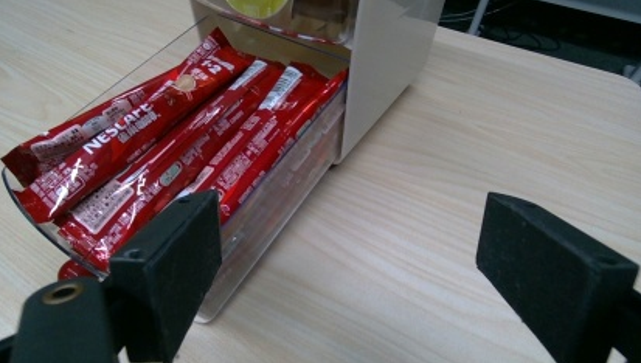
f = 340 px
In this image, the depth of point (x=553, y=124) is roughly 300 millimeters.
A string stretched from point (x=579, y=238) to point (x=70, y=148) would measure 218 millimeters.
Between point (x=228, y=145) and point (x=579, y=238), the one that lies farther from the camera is point (x=228, y=145).
